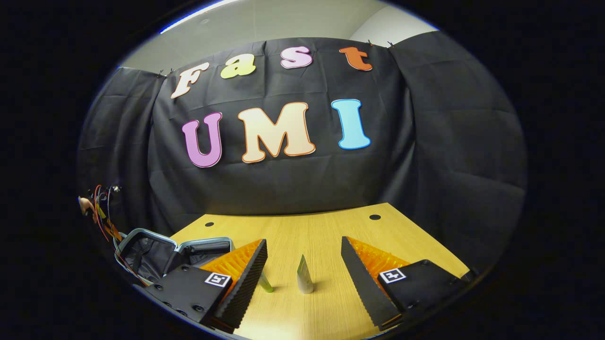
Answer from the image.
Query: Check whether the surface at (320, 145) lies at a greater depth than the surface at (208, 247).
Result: Yes.
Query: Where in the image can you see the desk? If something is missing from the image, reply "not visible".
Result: (331, 231)
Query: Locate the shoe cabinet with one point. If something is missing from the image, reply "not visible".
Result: not visible
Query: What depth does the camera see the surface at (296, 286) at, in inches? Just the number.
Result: 12.0
